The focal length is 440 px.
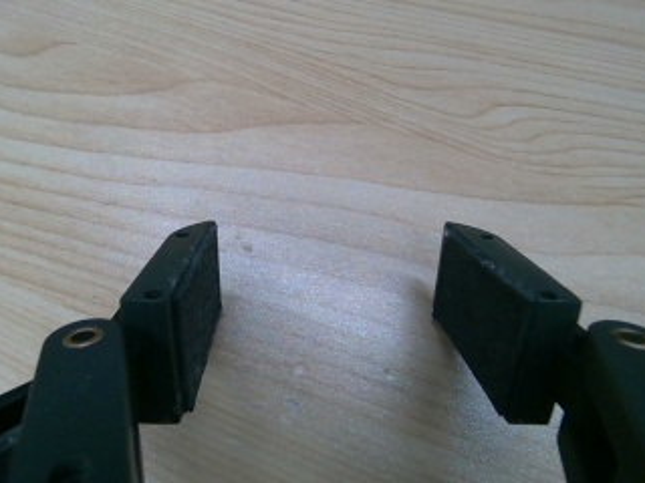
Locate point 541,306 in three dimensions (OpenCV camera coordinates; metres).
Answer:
(0.033, 0.010, 0.069)

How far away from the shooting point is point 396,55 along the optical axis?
15.7 centimetres

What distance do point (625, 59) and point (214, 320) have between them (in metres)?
0.168

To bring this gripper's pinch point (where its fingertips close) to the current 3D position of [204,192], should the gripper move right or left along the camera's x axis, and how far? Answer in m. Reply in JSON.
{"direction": "left", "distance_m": 0.035}

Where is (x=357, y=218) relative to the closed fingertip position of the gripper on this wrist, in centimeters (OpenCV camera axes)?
(0.8, -1.3, 1.0)

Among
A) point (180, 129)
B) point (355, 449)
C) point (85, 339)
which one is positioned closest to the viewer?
point (85, 339)

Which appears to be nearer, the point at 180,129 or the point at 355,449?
the point at 355,449

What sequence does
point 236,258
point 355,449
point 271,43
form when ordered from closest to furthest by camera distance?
1. point 355,449
2. point 236,258
3. point 271,43

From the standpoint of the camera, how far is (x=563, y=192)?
0.131m

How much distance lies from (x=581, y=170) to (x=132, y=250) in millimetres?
132

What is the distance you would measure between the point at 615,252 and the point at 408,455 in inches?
3.12

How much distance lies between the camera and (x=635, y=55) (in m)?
0.163

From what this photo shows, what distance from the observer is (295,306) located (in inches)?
4.32

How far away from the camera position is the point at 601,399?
6.0 cm

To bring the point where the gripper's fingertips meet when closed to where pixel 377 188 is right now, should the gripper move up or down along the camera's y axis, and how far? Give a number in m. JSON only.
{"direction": "up", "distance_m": 0.022}

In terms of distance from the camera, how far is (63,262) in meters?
0.112

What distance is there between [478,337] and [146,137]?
0.110 meters

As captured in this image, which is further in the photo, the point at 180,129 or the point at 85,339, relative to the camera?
the point at 180,129

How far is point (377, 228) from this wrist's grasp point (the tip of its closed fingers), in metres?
0.019

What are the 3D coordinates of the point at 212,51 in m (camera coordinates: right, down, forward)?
(-0.039, -0.068, 0.154)

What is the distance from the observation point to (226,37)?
15.8 cm

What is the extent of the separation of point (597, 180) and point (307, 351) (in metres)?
0.100

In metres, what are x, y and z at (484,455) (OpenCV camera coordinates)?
(0.035, 0.046, 0.096)

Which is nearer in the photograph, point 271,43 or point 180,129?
point 180,129

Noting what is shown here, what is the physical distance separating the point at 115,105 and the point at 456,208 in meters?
0.112

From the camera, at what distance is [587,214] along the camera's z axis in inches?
5.04

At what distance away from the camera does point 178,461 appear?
9.1 centimetres
